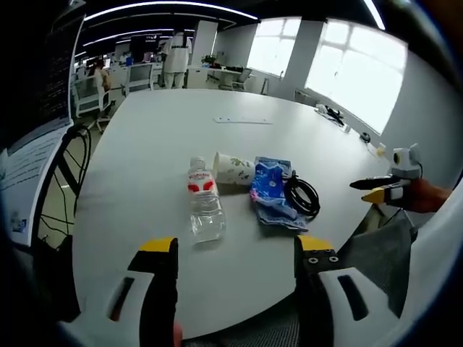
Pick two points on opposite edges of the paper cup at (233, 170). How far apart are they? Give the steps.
True size: about 5.4 cm
Endpoints: (230, 183), (237, 157)
Apparent size = sqrt((237 - 230)^2 + (183 - 157)^2) = 27 px
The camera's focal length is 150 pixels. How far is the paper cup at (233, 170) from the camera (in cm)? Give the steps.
Depth = focal length * true size / apparent size = 150 * 5.4 / 27 = 30.0 cm
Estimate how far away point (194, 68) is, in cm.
247.4
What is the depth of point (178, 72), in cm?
211.6
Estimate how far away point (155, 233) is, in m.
0.216
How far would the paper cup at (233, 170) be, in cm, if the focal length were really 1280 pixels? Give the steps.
Depth = focal length * true size / apparent size = 1280 * 5.4 / 27 = 256.0 cm
